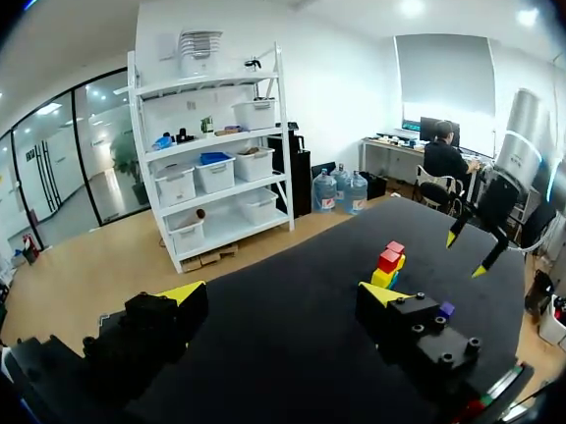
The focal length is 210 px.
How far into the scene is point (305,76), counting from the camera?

189 centimeters

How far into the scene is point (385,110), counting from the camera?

272 centimeters

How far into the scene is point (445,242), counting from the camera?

51 centimeters

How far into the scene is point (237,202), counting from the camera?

189 centimeters

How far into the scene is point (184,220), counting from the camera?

148 centimeters

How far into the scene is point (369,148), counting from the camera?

267 centimeters

